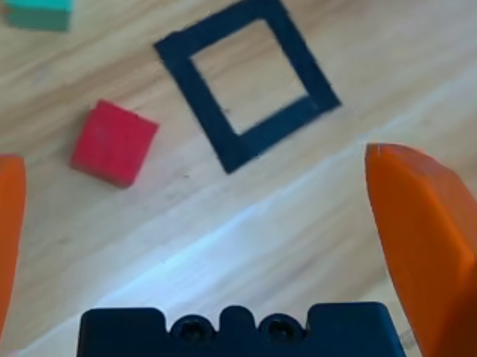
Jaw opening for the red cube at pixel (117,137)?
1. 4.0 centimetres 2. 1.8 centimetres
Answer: 1
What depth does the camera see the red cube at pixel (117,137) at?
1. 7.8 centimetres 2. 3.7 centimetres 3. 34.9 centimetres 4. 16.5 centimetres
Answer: 3
